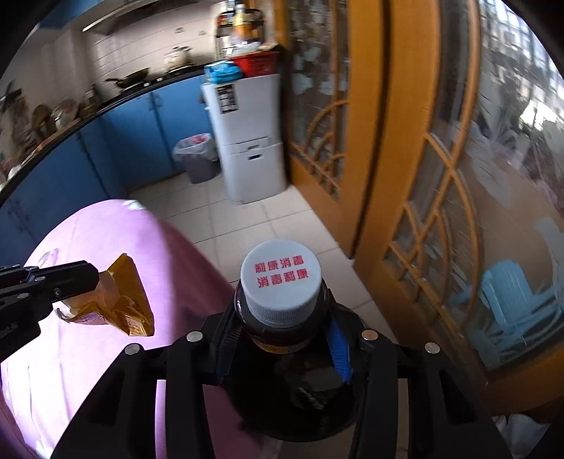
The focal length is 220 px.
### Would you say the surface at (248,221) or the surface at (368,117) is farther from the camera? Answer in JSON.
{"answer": "surface at (248,221)"}

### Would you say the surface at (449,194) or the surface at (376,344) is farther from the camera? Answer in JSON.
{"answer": "surface at (449,194)"}

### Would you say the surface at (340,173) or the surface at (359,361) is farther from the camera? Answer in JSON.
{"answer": "surface at (340,173)"}

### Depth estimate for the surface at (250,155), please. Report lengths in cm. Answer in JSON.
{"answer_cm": 103.5}

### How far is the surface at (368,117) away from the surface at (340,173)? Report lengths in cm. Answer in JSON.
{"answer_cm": 29.0}

